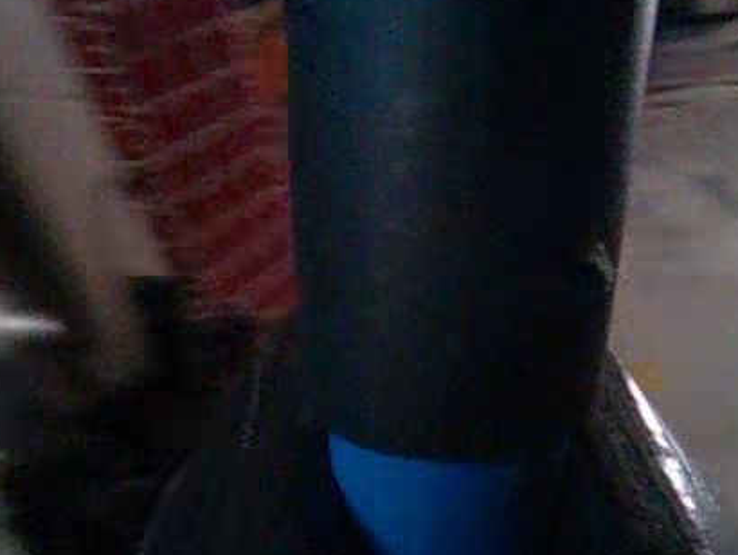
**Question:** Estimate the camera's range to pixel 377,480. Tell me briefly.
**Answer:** Estimated at 2.3 inches.

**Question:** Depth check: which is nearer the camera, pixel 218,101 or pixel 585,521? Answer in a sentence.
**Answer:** Pixel 585,521 is nearer the lens.

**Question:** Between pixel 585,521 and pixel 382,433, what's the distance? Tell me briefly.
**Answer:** 0.7 inches

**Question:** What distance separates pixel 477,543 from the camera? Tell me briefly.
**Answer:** Maybe 2.4 inches.

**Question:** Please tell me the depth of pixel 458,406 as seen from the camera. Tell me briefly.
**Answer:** Somewhere near 2.2 inches.

